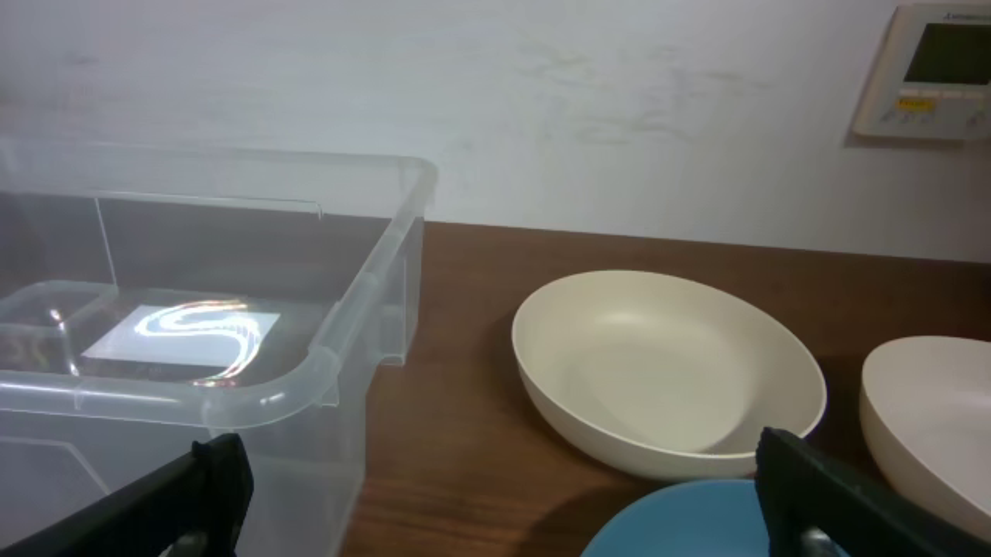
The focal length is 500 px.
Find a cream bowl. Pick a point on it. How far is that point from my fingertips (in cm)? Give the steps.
Where the fingertips would meet: at (489, 460), depth ≈ 9.5 cm
Cream bowl: at (666, 370), depth ≈ 38.8 cm
Ahead = object depth − fingertip depth = 38.8 − 9.5 = 29.3 cm
Right of the fingertips ≈ 13.6 cm
Down from the fingertips ≈ 3.8 cm
Distance = √(ahead² + right² + down²) = √(29.3² + 13.6² + 3.8²) = 32.5 cm
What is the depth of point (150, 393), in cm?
15.8
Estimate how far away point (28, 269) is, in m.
0.439
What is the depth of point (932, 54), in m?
0.502
